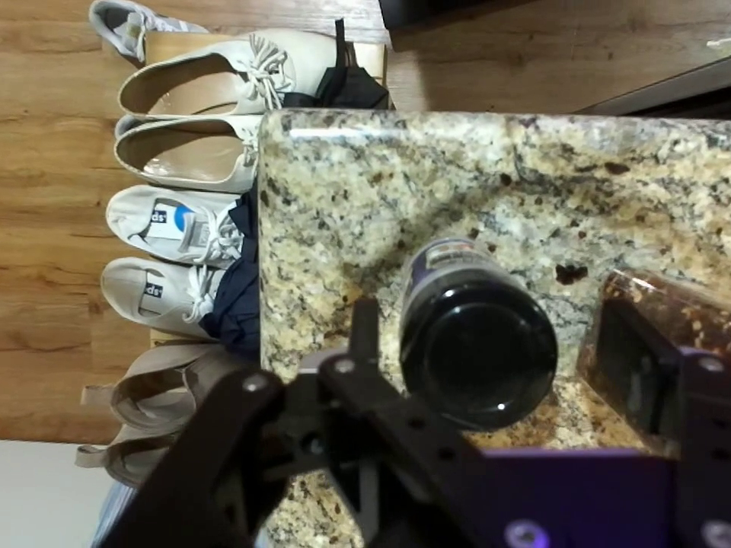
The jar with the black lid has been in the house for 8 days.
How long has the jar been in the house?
8 days
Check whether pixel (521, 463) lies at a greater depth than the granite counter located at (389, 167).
nope
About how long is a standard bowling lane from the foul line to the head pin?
It is 60 feet, or about 18.3 metres, long.
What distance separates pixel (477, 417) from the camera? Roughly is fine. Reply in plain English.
Approximately 152 millimeters.
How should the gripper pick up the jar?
Grip it gently but firmly around its sides and keep it upright while lifting.
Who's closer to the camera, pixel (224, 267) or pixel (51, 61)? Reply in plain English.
Pixel (224, 267) is closer.
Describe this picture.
A robot gripper is above a speckled stone counter holding a jar with a black lid and a clear package, with several pairs of shoes on the wooden floor beside it.
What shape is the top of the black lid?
Round
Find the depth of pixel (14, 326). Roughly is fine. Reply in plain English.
Depth: 1195 millimeters.
